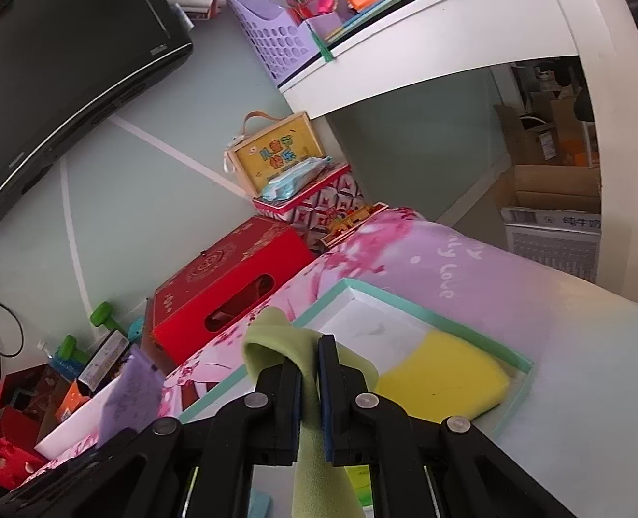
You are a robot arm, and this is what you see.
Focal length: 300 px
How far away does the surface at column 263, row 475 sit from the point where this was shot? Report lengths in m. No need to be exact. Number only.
0.20
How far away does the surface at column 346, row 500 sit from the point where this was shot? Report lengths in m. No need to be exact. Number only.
0.10
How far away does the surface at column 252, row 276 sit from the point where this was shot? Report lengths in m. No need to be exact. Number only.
0.53
